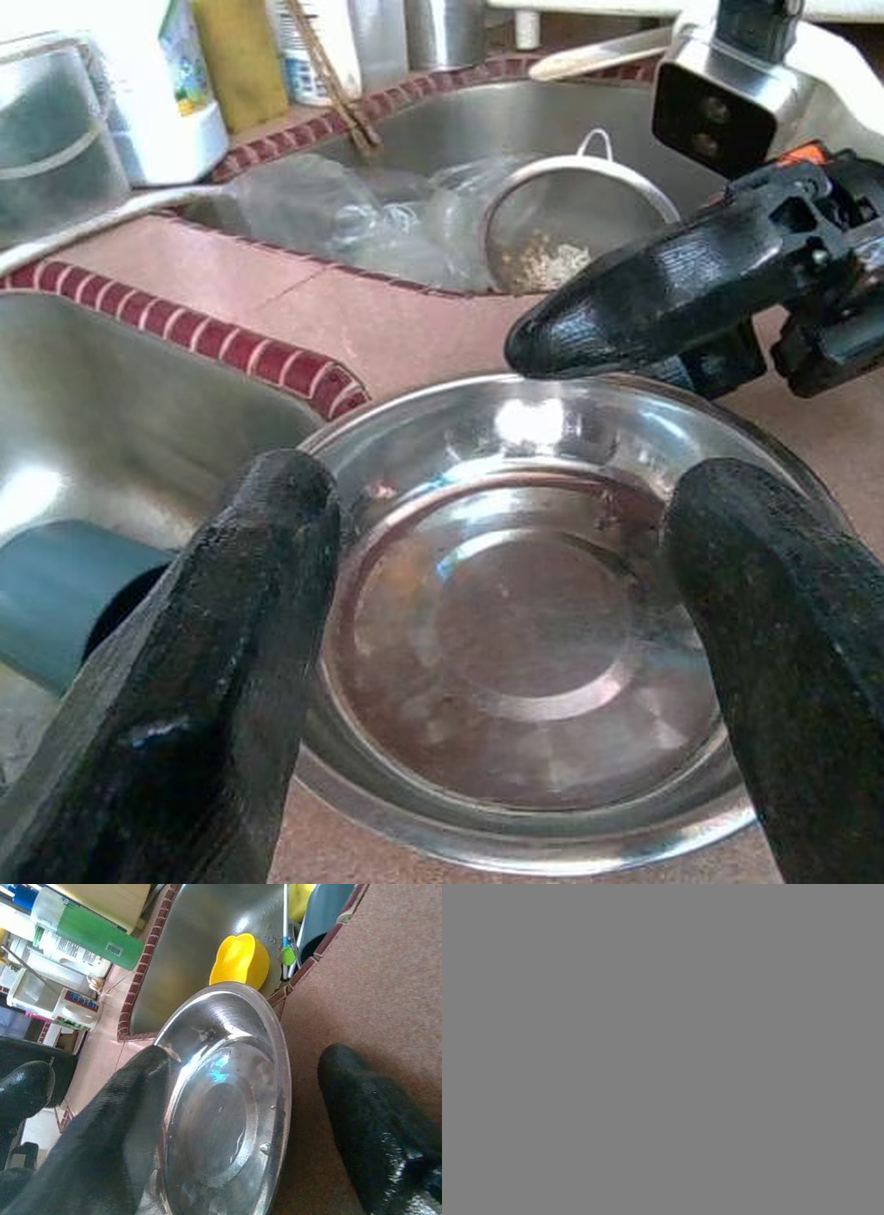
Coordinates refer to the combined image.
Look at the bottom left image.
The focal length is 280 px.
1. Of the spot at (76, 1092) and the bowl at (221, 1119), which is a longer way from the camera?
spot at (76, 1092)
2. Is the spot at (65, 897) in front of the spot at (317, 1204), as seen from the camera?
no
3. Find the depth of the spot at (310, 1170). I need it in cm. Leave out the unit.
9.6
4. In this picture, how far from the camera is the spot at (437, 1096) (cm)? Leave out the unit.
7.5
5. depth of the spot at (318, 1173)
I need it in cm. Leave out the unit.
9.3
6. Distance from camera to the spot at (50, 943): does it exceed 50 cm?
yes
7. Length of the straight line joining the spot at (318, 1173) and the bowl at (221, 1119) (cm)? Leave out the unit.
6.5
8. Please determine how far apart the spot at (76, 1092) and the spot at (50, 943) are. I need it in cm. Leave out the unit.
42.0
